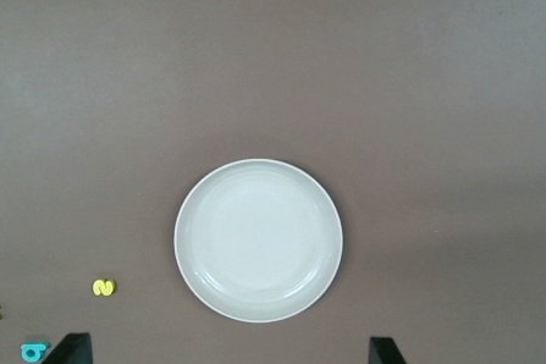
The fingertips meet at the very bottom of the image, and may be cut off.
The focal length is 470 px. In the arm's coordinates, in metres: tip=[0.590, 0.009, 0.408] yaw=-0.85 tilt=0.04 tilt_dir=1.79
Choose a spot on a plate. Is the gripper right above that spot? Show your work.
Plate: at (258, 241)
Where the gripper would land: (264, 192)
Error right in the picture ≈ -0.009 m
Error up in the picture ≈ -0.060 m
Picture right, in the arm's axes = (cos(yaw), sin(yaw)) = (cos(-0.85), sin(-0.85)) = (0.660, -0.751)
Picture up, in the arm's axes = (-sin(yaw), cos(yaw)) = (0.751, 0.660)
Move = error right × picture right + error up × picture up = -0.009 × (0.660, -0.751) + (-0.060) × (0.751, 0.660) = (-0.051, -0.033) m
Target = tip + move = (0.590, 0.009) + (-0.051, -0.033) = (0.539, -0.024) m
Distance to move = √((-0.051)² + (-0.033)²) = 0.061 m
Lined up (within 0.02 m)? 0.061 ≥ 0.02, so no
